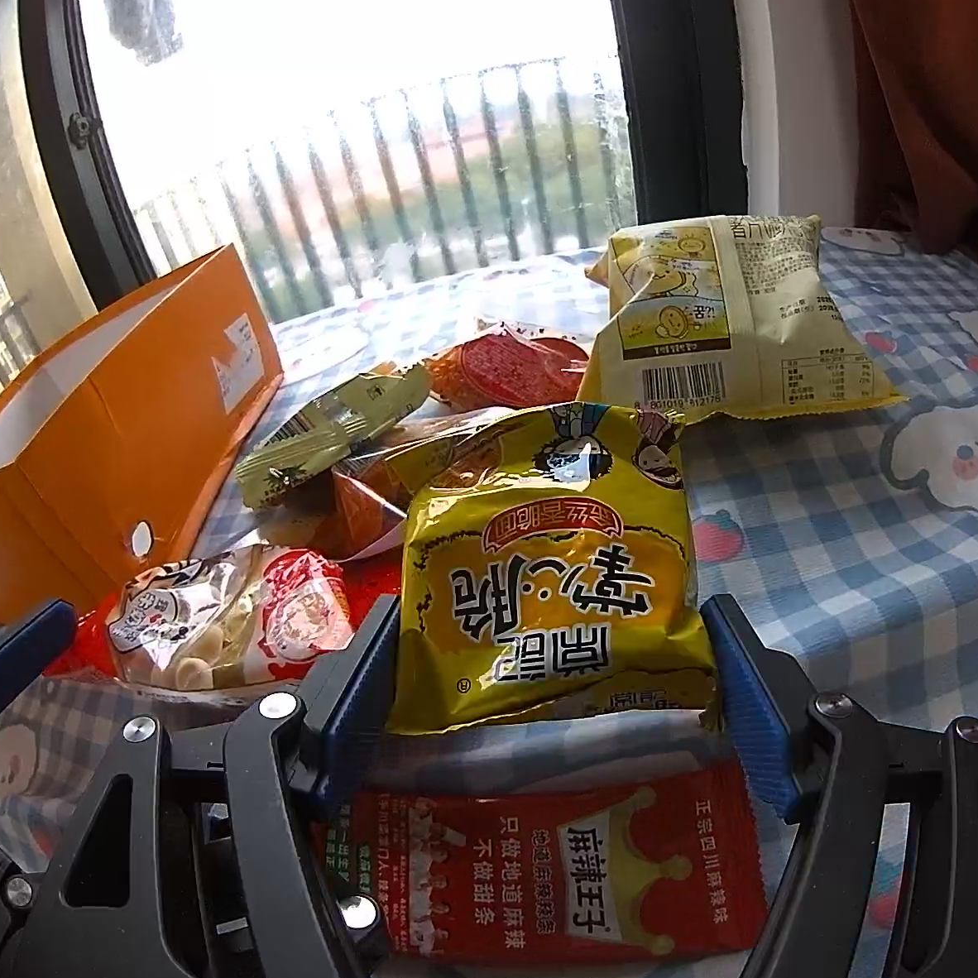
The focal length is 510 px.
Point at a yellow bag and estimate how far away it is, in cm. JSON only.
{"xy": [547, 563], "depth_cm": 11.1}
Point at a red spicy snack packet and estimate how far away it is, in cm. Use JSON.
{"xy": [652, 870], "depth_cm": 10.3}
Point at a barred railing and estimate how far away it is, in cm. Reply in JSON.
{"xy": [496, 164], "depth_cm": 168.8}
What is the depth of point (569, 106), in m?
1.539
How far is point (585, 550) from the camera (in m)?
0.111
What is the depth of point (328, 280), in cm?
195.2
